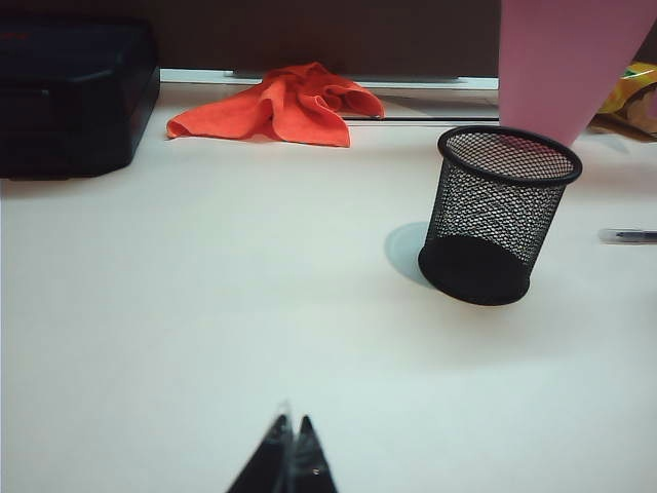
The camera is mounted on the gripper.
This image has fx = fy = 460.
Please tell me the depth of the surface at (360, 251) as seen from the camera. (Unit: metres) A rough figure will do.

About 0.37 meters.

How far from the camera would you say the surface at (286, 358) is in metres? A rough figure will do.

About 0.27 meters.

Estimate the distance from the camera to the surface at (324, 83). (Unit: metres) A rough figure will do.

About 0.63 meters.

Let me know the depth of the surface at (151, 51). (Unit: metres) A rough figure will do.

About 0.58 meters.

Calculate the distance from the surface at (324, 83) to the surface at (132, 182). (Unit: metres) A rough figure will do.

About 0.31 meters.

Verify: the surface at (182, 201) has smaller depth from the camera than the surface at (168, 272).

No.

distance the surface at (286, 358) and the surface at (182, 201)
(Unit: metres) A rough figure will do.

About 0.20 meters.

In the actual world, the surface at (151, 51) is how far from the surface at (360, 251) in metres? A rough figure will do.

About 0.41 meters.

